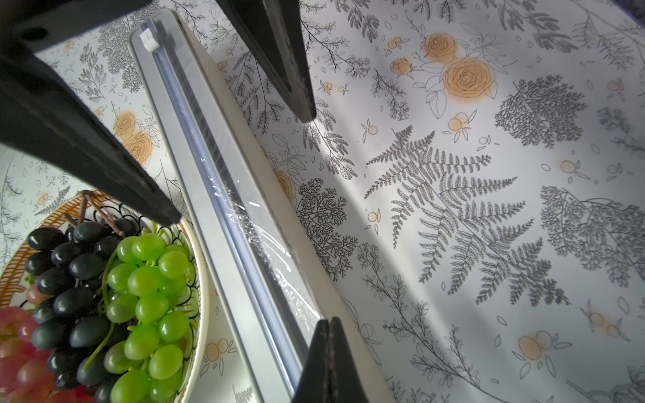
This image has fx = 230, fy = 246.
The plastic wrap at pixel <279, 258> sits 0.131 m from the camera.
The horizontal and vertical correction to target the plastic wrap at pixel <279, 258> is 0.028 m left and 0.003 m up.
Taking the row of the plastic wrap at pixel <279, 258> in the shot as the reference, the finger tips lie below it.
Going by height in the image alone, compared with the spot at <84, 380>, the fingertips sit higher.
